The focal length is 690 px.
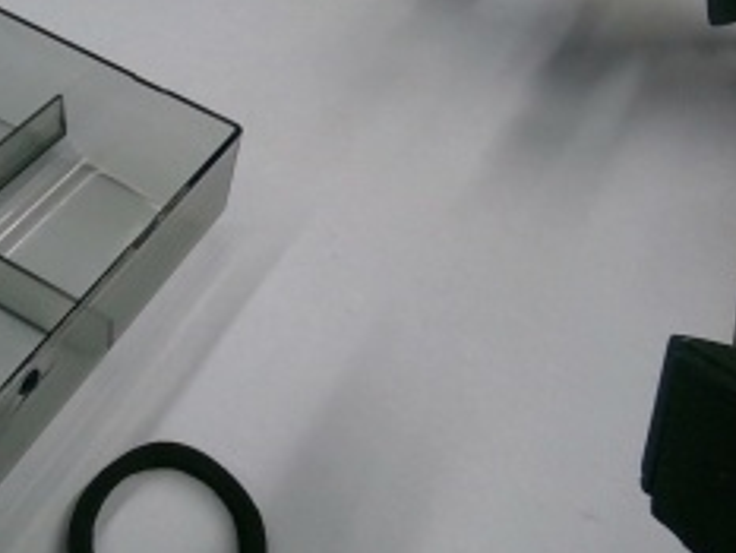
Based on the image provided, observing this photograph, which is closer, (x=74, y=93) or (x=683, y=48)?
(x=74, y=93)

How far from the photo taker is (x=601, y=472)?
0.207 meters

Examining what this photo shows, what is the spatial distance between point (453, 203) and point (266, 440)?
12.0cm

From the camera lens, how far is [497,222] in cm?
26.0

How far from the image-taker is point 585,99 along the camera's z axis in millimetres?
325

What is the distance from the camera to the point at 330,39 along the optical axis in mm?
303

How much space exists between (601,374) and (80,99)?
184 millimetres

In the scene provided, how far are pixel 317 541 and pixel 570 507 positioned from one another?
0.241 feet

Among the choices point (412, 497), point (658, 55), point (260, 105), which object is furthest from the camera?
point (658, 55)

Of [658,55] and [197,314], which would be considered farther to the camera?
[658,55]

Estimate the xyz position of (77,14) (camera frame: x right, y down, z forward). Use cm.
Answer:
(-11.8, -10.7, 26.9)

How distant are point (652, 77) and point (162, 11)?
0.744 feet

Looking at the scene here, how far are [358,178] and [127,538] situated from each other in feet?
0.492

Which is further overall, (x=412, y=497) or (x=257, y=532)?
(x=412, y=497)

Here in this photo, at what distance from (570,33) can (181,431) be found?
0.917ft

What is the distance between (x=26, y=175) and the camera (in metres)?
0.208

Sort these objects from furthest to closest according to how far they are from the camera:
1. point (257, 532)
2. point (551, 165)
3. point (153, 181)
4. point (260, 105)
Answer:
point (551, 165)
point (260, 105)
point (153, 181)
point (257, 532)

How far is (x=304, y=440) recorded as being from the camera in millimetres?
186

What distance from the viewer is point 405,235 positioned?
0.244m

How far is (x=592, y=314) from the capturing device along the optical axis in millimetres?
245

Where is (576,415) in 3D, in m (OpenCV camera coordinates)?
(0.062, 0.042, 0.218)

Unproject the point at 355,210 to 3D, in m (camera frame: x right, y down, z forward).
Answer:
(-0.005, -0.023, 0.244)

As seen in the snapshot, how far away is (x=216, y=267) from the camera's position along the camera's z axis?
0.698 feet
